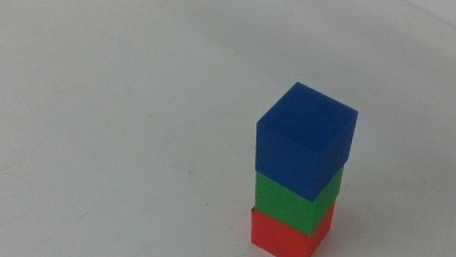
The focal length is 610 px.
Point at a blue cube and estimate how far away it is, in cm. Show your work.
Position in the image: (304, 135)
Endpoints: (279, 182), (327, 97)
Size in pixels = √((327 - 279)² + (182 - 97)²) = 98 px
True size ≈ 6.7 cm
Depth = focal length × true size / size in pixels = 610 × 6.7 / 98 = 41.7 cm
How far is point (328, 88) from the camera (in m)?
0.650
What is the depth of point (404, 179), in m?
0.574
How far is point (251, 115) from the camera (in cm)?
61.9
